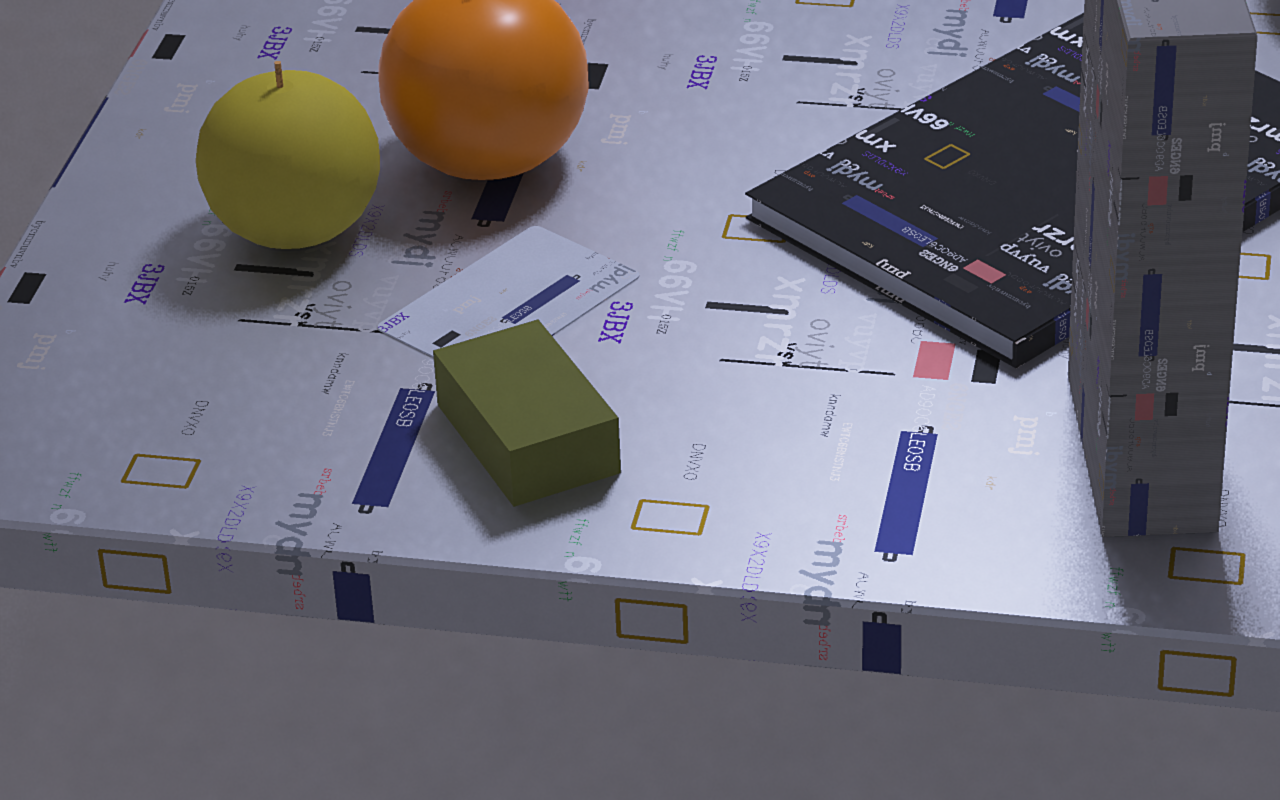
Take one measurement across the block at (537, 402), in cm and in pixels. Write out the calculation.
Actual size: about 4.6 cm
Edges: (473, 451), (580, 371)
Apparent size = sqrt((580 - 473)^2 + (451 - 371)^2) = 134 px
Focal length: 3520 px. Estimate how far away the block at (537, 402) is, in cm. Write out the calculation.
Depth = focal length * actual size / apparent size = 3520 * 4.6 / 134 = 120.8 cm
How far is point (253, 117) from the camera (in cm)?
128.1
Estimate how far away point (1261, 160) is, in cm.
132.2
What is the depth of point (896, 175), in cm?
132.3
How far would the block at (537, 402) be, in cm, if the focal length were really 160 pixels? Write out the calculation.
Depth = focal length * actual size / apparent size = 160 * 4.6 / 134 = 5.5 cm
